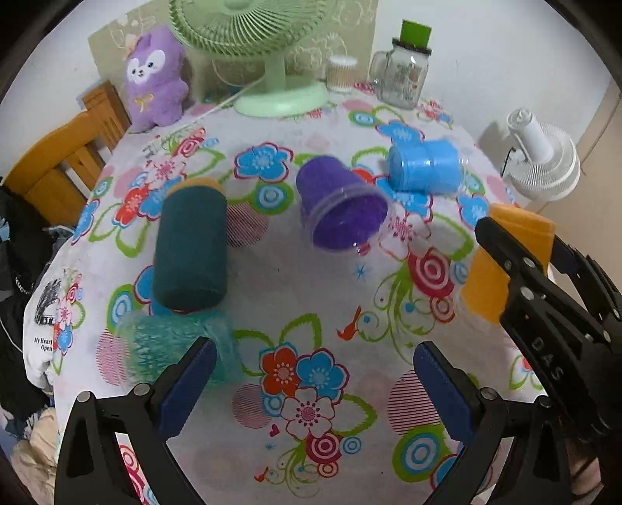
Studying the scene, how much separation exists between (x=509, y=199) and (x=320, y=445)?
41.1cm

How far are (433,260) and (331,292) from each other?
0.110 m

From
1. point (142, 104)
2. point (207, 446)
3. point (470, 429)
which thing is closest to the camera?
point (470, 429)

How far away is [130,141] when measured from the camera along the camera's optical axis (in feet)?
1.040

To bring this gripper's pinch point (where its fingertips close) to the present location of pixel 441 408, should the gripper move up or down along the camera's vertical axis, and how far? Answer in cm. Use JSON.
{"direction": "down", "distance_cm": 2.2}

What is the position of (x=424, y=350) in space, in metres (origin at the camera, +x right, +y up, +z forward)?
(0.052, -0.037, 0.098)

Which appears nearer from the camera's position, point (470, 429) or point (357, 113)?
point (470, 429)

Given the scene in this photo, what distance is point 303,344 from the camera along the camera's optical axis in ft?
0.606

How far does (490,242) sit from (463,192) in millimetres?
205

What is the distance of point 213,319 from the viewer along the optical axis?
14.8cm

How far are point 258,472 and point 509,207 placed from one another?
26.2cm

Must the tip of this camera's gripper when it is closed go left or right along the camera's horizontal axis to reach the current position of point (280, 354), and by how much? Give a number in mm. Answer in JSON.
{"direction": "left", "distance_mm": 26}

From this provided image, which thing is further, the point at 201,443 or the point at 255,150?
the point at 255,150

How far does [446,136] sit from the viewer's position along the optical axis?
0.327m

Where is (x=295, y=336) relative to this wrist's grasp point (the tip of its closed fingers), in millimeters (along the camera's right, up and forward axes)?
(-14, -18, 57)

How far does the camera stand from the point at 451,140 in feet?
1.058

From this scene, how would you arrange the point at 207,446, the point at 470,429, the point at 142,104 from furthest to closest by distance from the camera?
the point at 142,104
the point at 207,446
the point at 470,429

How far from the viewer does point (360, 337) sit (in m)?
0.188

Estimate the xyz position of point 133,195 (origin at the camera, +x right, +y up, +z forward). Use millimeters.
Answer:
(-251, 105, 253)

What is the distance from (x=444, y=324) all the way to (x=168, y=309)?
10.05 inches

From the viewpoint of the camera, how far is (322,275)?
21.0cm

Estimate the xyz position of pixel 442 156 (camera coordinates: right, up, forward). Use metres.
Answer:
(0.137, 0.121, 0.205)

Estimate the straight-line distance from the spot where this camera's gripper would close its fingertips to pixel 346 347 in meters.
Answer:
0.066

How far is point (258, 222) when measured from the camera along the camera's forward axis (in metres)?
0.232

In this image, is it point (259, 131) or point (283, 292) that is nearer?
point (283, 292)

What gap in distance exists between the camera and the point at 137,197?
25.1cm

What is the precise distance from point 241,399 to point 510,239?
0.214m
